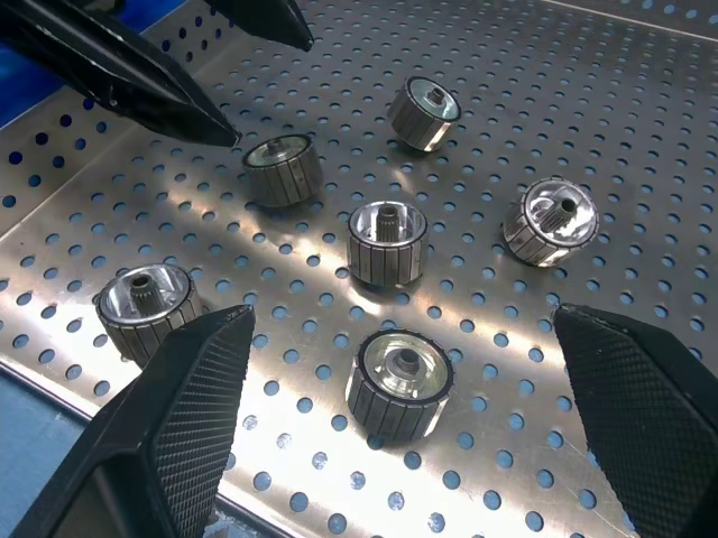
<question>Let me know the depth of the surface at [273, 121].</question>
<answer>280 millimeters</answer>
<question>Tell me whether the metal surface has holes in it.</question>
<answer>Yes, the metal surface is covered in rows of small round holes.</answer>
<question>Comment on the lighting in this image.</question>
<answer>Bright, with shiny reflections off the metal</answer>
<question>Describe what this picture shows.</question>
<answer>Several small ridged cylindrical parts with hollow tops and central posts sit on a perforated metal surface, with dark gripper fingers reaching in from the edges.</answer>
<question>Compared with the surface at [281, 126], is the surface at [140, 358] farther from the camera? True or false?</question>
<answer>False</answer>
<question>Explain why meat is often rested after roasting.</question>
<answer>Resting lets the juices settle back through the meat so that less runs out when it is cut.</answer>
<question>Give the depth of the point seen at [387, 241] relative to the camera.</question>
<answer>199 millimeters</answer>
